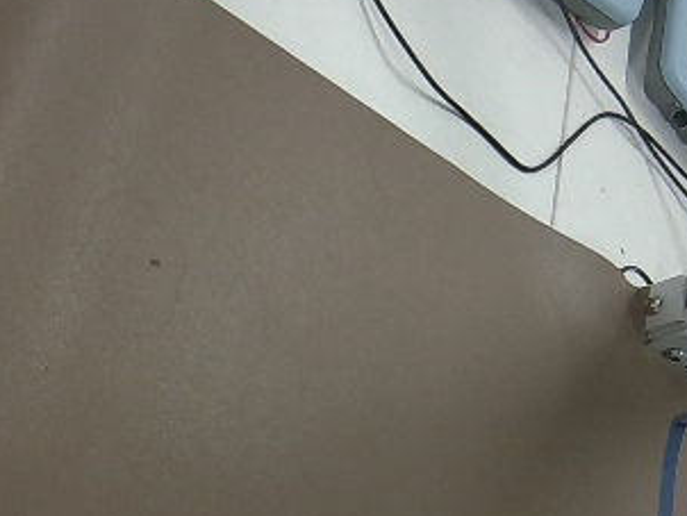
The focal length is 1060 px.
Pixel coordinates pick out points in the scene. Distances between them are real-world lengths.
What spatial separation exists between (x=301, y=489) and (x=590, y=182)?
0.416m

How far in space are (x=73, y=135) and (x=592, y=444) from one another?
0.870ft

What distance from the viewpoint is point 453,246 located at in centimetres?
46.0

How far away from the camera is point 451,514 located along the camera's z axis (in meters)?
0.409

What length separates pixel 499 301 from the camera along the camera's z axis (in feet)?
1.531

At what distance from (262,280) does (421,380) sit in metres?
0.081

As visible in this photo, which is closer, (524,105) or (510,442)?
(510,442)

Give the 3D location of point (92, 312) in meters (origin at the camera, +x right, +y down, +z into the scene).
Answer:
(-0.082, 0.018, 0.341)

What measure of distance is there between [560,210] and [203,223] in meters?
0.365

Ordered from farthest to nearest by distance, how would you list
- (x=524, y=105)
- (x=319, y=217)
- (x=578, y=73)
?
(x=578, y=73) → (x=524, y=105) → (x=319, y=217)

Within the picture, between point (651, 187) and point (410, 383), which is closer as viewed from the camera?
point (410, 383)

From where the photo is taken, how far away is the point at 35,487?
31.0cm

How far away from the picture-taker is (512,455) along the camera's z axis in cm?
44.1

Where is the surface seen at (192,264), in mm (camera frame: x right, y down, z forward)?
(-53, 2, 373)

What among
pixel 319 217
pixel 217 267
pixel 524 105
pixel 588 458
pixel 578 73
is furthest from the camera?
pixel 578 73

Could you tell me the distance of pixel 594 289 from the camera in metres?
0.510

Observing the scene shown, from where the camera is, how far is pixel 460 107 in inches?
26.12

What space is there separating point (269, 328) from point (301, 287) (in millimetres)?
24

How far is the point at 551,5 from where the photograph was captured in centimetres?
75.9

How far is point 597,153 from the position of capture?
2.419ft

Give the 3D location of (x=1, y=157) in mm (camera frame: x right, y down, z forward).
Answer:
(-110, -32, 340)

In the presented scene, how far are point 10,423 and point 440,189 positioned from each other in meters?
0.224

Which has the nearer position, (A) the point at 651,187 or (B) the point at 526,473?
(B) the point at 526,473
